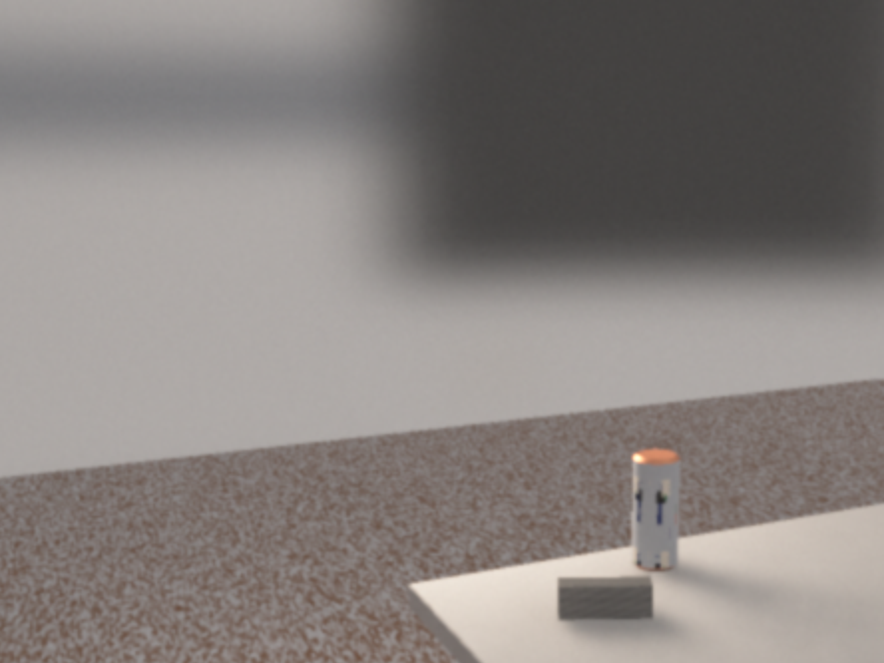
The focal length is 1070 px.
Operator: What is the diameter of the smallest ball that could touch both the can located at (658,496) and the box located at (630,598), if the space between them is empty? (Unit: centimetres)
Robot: approximately 10.4 cm
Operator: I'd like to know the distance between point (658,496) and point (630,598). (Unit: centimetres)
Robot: approximately 15.4 cm
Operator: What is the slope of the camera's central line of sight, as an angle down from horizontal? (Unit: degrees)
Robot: approximately 8°
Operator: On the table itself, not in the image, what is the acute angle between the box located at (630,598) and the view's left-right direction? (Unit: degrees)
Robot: approximately 4°
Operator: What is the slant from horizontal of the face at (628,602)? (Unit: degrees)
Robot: approximately 90°
